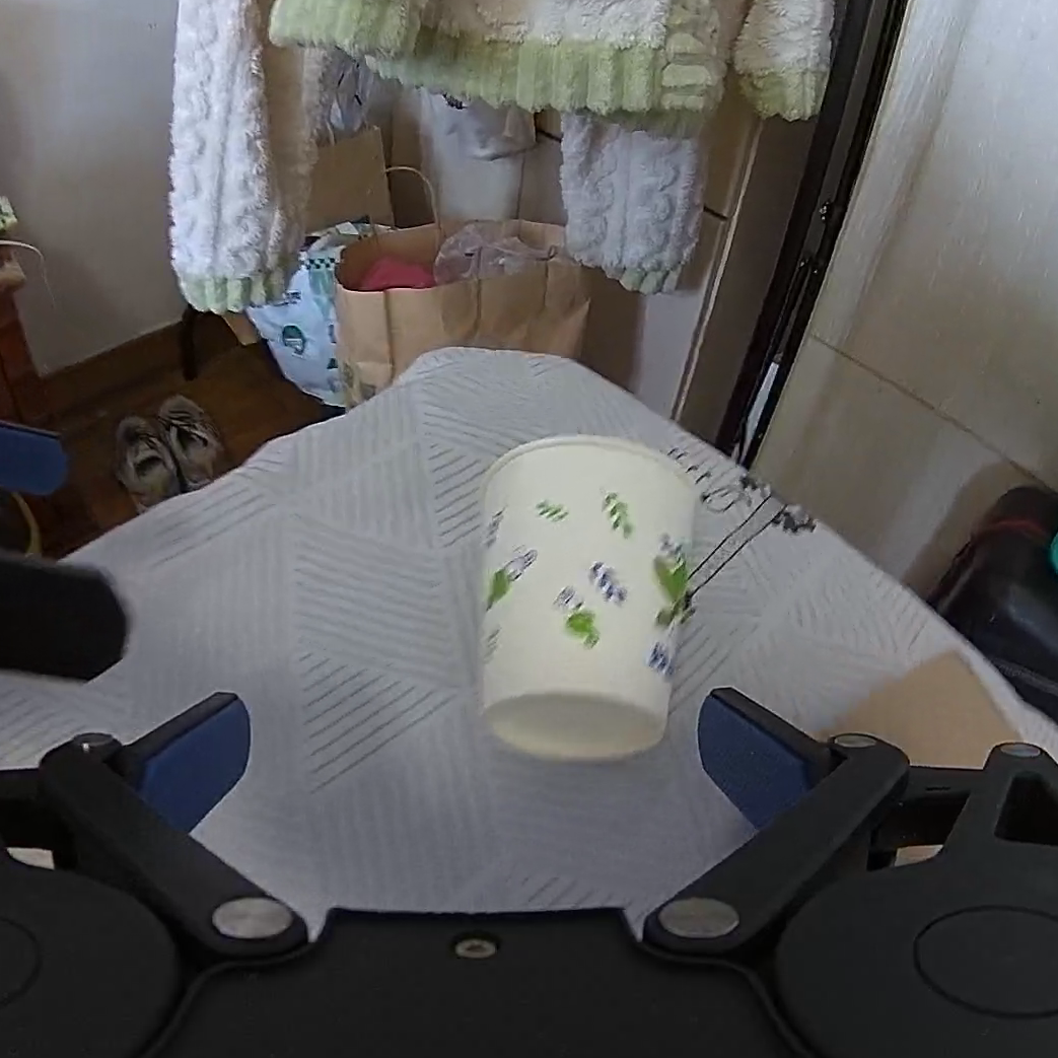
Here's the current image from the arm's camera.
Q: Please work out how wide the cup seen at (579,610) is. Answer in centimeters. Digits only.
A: 6.0
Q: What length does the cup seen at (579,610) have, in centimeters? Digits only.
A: 9.8
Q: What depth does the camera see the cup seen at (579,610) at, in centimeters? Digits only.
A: 19.6
